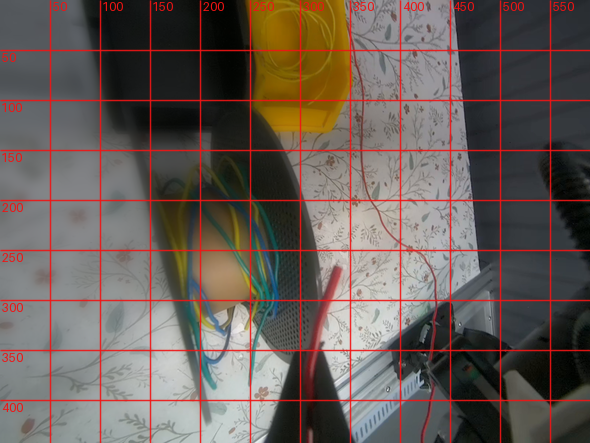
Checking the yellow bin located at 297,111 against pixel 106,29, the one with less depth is pixel 106,29.
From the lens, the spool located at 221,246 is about 6 inches away.
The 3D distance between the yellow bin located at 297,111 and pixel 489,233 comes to 25 inches.
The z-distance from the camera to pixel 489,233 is 25 inches.
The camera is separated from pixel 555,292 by 21 inches.
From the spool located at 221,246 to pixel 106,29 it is 7 inches.
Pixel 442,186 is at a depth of 20 inches.
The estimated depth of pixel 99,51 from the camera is 7 inches.
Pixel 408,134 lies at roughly 18 inches from the camera.
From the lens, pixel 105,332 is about 10 inches away.
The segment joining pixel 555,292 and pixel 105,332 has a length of 33 inches.
